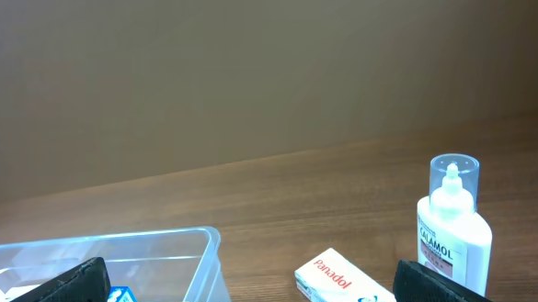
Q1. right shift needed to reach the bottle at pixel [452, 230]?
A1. Yes

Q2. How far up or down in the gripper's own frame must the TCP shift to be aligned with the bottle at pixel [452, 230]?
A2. Down: 60 mm

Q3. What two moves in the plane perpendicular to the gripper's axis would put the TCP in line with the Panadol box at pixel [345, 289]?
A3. Right: 76 mm, down: 141 mm

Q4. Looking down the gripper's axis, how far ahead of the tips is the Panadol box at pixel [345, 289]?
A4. ~123 mm

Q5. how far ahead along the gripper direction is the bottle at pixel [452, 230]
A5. ~102 mm

